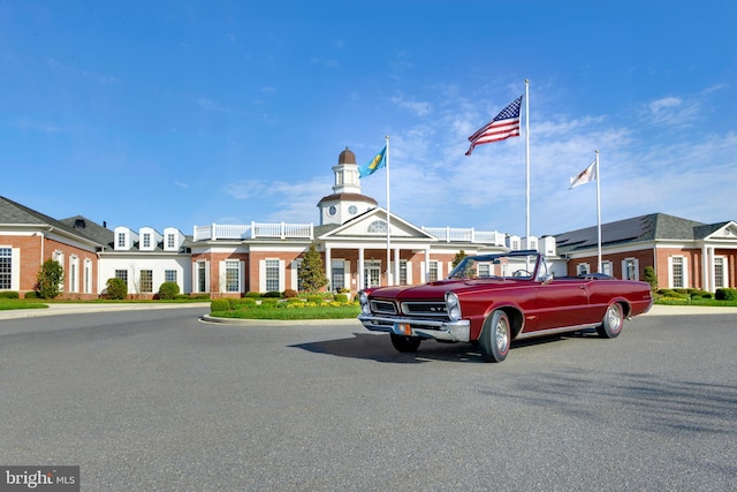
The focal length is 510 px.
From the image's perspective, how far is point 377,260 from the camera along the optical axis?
125 ft

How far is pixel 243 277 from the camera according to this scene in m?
37.0

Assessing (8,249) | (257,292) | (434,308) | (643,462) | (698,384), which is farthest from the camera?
(257,292)

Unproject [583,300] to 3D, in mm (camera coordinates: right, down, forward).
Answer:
(3961, 998, 9453)

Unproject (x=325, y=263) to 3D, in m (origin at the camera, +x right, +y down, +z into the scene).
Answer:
(-3.07, 1.23, 36.44)

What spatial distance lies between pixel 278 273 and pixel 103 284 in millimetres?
14484

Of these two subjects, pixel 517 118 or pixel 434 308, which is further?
pixel 517 118

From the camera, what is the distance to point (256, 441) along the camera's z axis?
4.14 metres

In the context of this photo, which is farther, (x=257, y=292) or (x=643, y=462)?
(x=257, y=292)

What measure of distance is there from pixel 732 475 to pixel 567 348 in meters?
6.14

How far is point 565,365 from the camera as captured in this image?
7.50 metres

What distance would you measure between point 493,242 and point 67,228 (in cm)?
3174

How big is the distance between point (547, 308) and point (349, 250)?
95.6 feet

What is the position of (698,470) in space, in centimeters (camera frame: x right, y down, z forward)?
(223, 152, 347)

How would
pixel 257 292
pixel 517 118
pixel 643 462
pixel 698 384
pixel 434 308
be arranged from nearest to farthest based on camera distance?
1. pixel 643 462
2. pixel 698 384
3. pixel 434 308
4. pixel 517 118
5. pixel 257 292

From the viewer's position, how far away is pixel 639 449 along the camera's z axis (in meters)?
3.87

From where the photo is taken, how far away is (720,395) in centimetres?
559

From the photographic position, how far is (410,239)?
36375mm

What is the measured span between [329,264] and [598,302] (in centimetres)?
2670

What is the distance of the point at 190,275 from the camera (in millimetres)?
40281

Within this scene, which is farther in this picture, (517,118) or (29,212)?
(29,212)

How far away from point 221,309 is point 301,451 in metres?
15.8

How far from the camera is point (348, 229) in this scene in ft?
117
